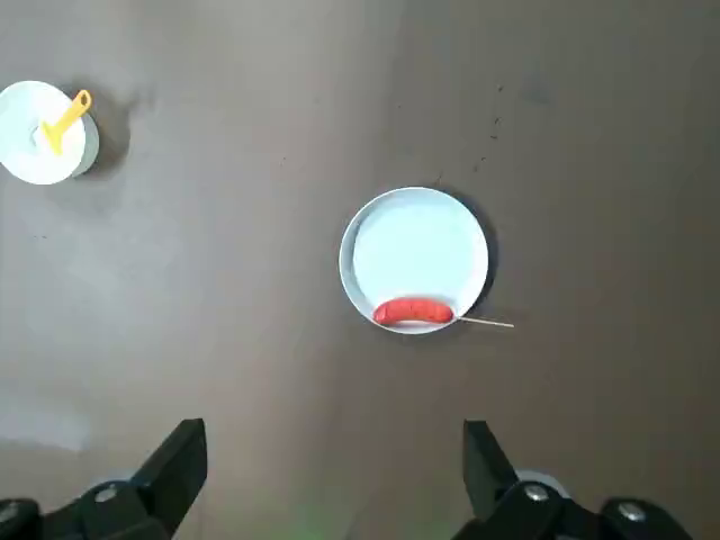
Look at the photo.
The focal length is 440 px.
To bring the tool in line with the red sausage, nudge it right.
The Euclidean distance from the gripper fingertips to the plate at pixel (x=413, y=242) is 41 centimeters.
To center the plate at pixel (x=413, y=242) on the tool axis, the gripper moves 7 centimeters to the right and 5 centimeters up.
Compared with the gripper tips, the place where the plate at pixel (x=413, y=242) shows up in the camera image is higher.
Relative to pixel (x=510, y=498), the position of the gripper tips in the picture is higher.
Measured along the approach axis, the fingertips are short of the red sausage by 38 centimeters.
